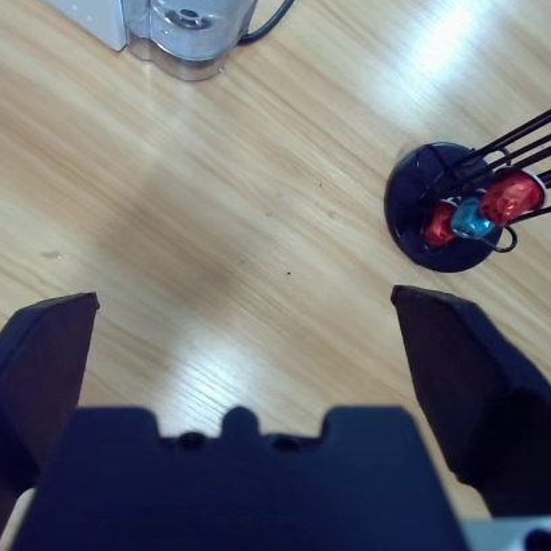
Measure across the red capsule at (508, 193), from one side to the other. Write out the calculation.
Actual size ≈ 2.8 cm
Opposite edges: (499, 176), (520, 214)
Size in the image = √((520 − 499)² + (214 − 176)²) = 43 px
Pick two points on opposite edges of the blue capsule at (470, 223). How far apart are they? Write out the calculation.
Actual size ≈ 2.6 cm
Opposite edges: (461, 204), (478, 237)
Size in the image = √((478 − 461)² + (237 − 204)²) = 37 px
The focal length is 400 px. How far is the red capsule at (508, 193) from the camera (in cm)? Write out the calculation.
Depth = focal length × actual size / size in the image = 400 × 2.8 / 43 = 26.0 cm
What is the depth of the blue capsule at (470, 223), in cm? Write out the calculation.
Depth = focal length × actual size / size in the image = 400 × 2.6 / 37 = 28.1 cm
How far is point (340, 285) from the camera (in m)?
0.325
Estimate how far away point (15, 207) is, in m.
0.282
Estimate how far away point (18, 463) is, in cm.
7.9
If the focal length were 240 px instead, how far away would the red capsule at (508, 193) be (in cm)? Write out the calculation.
Depth = focal length × actual size / size in the image = 240 × 2.8 / 43 = 15.6 cm
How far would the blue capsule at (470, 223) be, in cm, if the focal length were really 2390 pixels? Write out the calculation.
Depth = focal length × actual size / size in the image = 2390 × 2.6 / 37 = 167.9 cm
